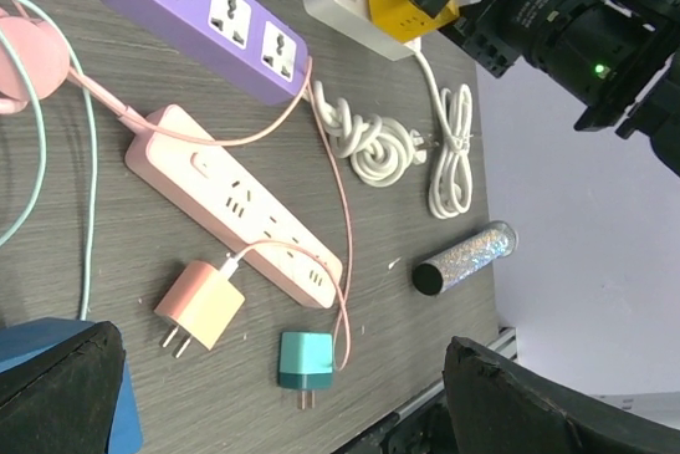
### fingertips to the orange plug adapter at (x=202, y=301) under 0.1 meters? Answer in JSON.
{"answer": false}

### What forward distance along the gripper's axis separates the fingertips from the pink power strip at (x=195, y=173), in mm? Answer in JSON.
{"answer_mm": 184}

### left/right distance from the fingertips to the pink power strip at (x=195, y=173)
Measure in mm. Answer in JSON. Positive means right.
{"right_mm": -59}

